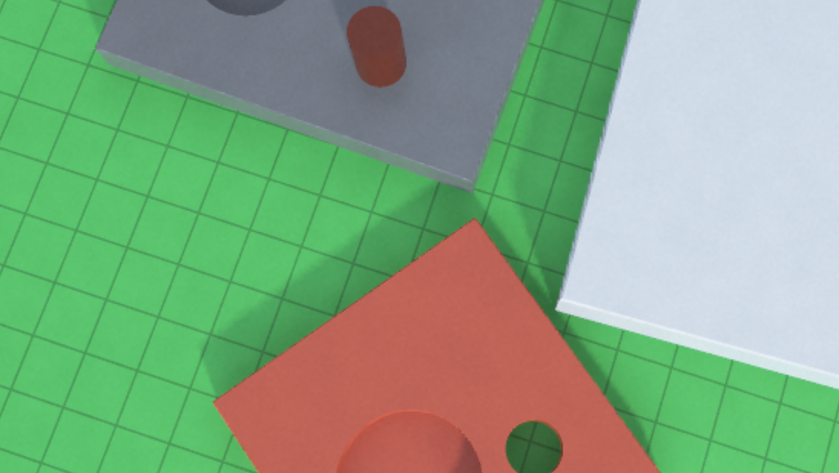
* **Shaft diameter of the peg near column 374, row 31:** 18 mm
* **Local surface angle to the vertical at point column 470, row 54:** 90°
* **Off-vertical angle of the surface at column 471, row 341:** 90°
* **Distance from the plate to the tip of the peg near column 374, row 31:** 33 mm
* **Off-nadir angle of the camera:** 11°
